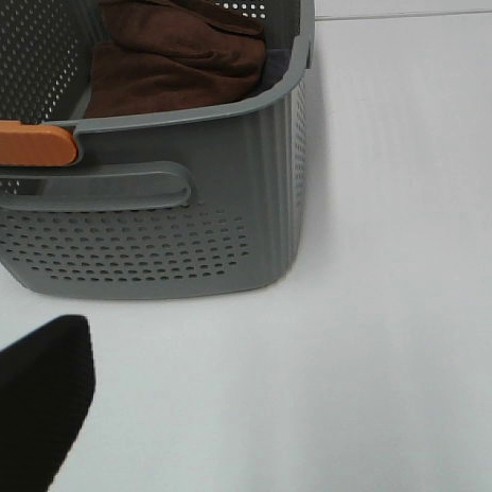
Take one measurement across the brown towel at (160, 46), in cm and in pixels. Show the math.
Physical size ≈ 18.3 cm
Opposite edges: (92, 53), (263, 37)
Size in the image = √((263 − 92)² + (53 − 37)²) = 172 px
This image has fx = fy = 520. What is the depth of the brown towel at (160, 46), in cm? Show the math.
Depth = focal length × physical size / size in the image = 520 × 18.3 / 172 = 55.3 cm
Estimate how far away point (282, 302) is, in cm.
40.5
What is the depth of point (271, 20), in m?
0.56
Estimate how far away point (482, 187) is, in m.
0.47
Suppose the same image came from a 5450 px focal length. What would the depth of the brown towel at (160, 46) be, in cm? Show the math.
Depth = focal length × physical size / size in the image = 5450 × 18.3 / 172 = 579.9 cm
